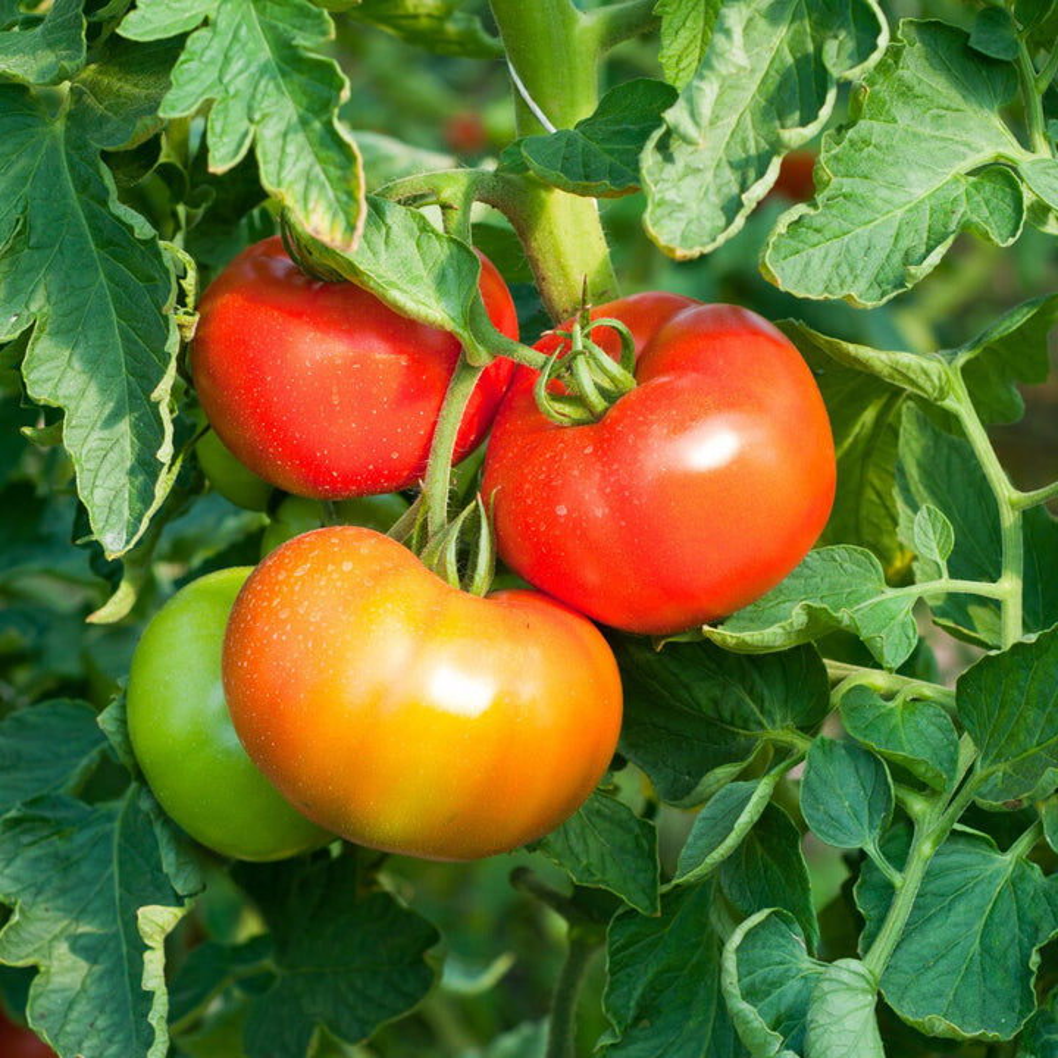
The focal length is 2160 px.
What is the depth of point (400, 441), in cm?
46.6
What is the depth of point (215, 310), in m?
0.47
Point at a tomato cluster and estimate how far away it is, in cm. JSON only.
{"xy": [416, 645], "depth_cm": 43.0}
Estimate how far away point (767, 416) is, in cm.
44.4
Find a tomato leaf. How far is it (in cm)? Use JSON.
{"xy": [905, 175], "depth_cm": 45.1}
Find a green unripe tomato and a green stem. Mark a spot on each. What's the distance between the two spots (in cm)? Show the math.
Green unripe tomato: at (203, 731), depth ≈ 49.2 cm
Green stem: at (1002, 503), depth ≈ 49.4 cm
Difference across the image ≈ 19.0 cm
Depth difference = 49.4 − 49.2 = 0.2 cm
Distance = √(difference across the image² + depth difference²) = √(19.0² + 0.2²) = 19.0 cm
